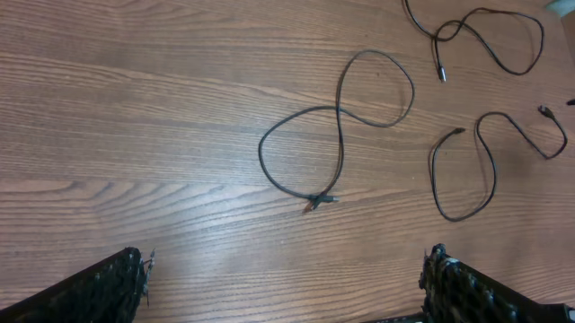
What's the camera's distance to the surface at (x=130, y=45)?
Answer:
approx. 41.9 cm
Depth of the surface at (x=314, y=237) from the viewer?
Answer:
approx. 44.5 cm
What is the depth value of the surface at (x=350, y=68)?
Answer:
approx. 54.3 cm
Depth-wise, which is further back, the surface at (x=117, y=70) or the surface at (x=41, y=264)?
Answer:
the surface at (x=117, y=70)
